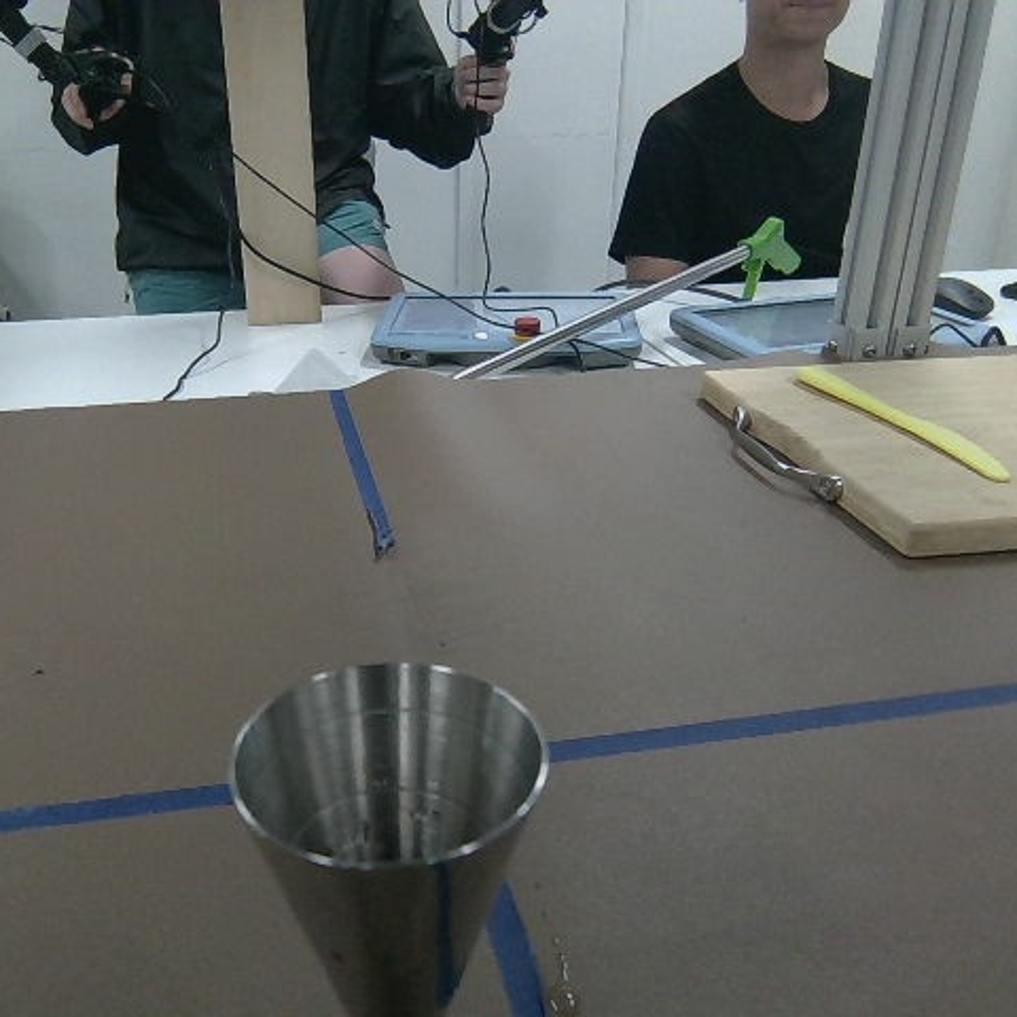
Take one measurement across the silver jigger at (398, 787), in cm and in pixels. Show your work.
Real size ≈ 4.7 cm
Edges: (336, 672), (478, 935)
Size in pixels = √((478 − 336)² + (935 − 672)²) = 299 px
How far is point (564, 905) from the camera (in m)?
0.269
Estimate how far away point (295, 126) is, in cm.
117.0
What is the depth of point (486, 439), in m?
0.589
